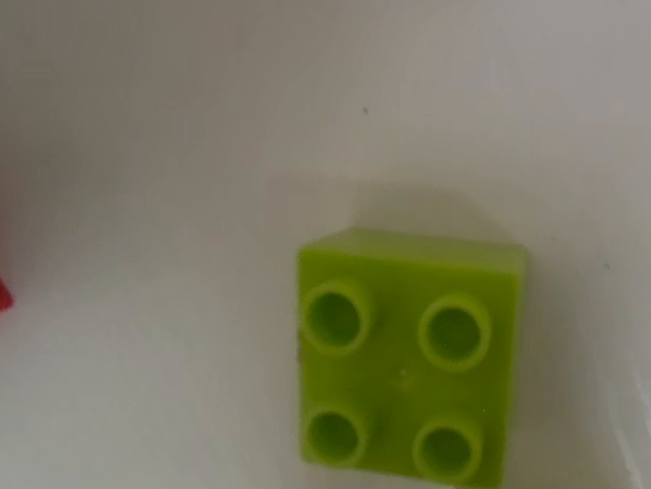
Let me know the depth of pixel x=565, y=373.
8.7 centimetres, roughly.

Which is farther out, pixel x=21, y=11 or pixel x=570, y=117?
Pixel x=21, y=11 lies farther out.

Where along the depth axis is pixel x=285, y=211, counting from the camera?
It's about 10.1 centimetres away.

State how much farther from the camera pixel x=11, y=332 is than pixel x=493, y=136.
Depth difference is 4.2 centimetres.

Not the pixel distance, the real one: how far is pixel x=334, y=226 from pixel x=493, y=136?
Somewhere around 3.0 centimetres.

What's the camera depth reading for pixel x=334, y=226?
About 9.8 centimetres.

